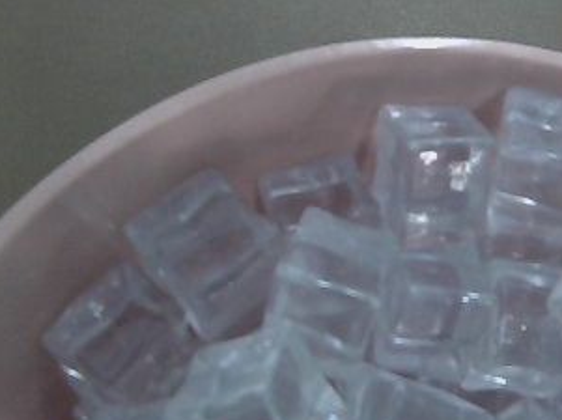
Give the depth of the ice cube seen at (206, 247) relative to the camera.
0.172 metres.

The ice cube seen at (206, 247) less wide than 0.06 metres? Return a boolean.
True

